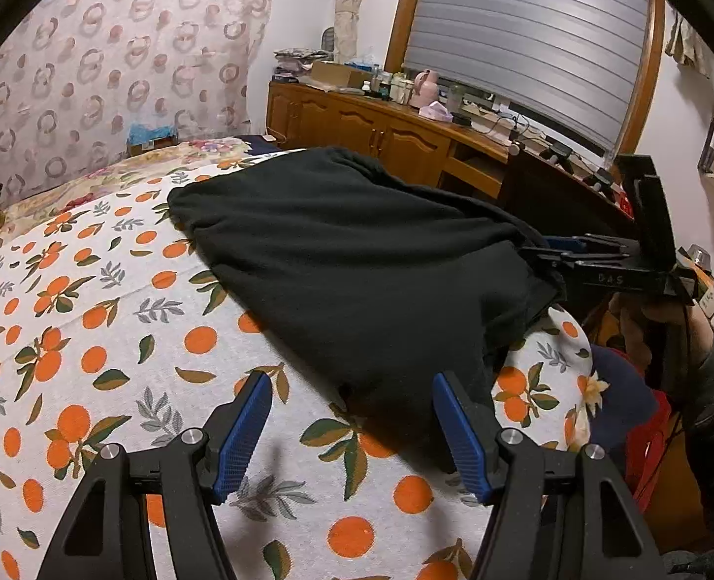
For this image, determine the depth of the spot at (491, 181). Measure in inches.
41 in
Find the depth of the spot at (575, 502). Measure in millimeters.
51 mm
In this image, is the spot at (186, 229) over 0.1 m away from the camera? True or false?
True
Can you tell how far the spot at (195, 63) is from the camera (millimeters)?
1261 mm
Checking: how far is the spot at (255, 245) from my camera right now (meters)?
0.20 m
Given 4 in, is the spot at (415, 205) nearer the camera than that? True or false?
False
